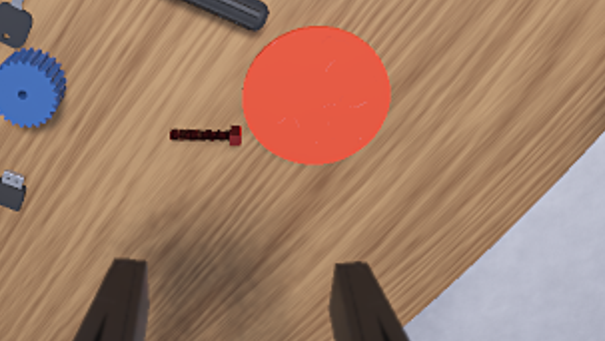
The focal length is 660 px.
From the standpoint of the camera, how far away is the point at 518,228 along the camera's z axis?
59.31 inches

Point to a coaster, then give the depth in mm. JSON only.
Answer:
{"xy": [316, 94], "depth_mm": 391}

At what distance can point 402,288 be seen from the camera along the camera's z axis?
476mm

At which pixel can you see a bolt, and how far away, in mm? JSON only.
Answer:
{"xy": [208, 134], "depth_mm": 394}

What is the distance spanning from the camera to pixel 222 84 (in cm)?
38.7

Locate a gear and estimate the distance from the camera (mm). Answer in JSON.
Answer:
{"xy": [28, 88], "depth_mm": 355}

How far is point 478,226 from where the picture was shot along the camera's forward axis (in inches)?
17.85

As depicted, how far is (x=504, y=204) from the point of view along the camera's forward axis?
0.45 meters

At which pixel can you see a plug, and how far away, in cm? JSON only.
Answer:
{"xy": [10, 190], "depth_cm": 40.5}
